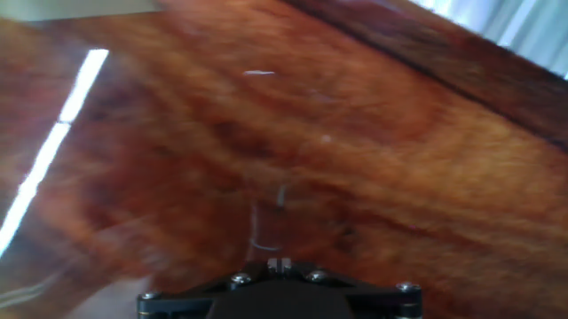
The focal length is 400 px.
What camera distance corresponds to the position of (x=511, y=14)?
0.431 m

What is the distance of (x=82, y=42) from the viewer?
46.8cm

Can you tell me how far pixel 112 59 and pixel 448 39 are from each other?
37.9cm

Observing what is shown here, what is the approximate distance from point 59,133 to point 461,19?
475mm

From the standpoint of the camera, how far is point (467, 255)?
1.465 ft

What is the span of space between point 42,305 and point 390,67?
0.497 meters

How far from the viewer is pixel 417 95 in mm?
442

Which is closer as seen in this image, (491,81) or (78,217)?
(491,81)

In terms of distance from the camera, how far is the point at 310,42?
1.471 ft

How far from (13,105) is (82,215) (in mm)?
155

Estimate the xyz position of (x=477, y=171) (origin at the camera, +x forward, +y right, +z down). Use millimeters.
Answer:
(441, 209, 17)

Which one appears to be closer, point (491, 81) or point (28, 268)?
point (491, 81)

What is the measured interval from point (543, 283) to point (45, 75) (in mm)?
613

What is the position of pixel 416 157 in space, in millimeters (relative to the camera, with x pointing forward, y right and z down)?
(445, 144, 2)

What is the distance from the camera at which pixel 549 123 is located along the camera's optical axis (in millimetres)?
433

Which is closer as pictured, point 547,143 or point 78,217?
point 547,143

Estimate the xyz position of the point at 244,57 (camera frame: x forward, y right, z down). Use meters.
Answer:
(0.455, -0.048, -0.112)

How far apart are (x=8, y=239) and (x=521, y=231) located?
595mm

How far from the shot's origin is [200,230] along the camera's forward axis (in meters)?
0.467

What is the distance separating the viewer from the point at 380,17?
44.1 centimetres

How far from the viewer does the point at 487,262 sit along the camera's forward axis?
0.445 meters
